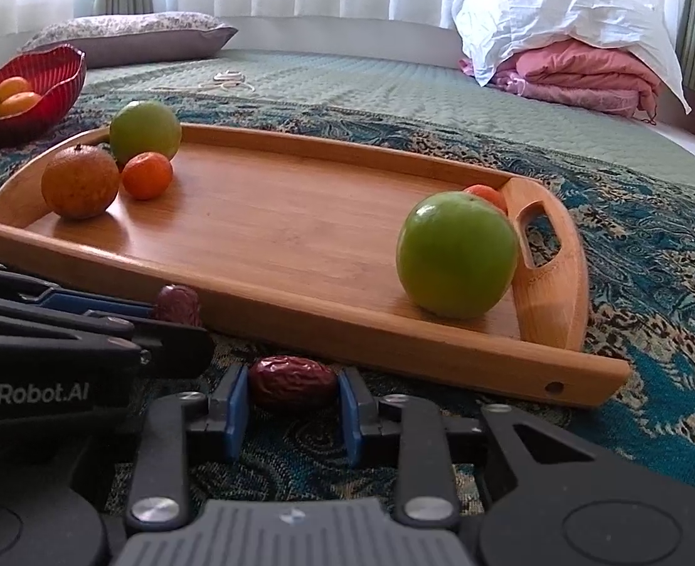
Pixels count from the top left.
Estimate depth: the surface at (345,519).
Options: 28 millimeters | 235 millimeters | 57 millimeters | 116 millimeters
57 millimeters
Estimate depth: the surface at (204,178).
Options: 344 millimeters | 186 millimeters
344 millimeters
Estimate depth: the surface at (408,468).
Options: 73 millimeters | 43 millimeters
73 millimeters
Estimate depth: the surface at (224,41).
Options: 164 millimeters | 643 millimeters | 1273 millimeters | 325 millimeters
1273 millimeters
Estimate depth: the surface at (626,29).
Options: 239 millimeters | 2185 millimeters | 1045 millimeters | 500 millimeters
1045 millimeters
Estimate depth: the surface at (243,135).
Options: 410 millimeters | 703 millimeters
410 millimeters
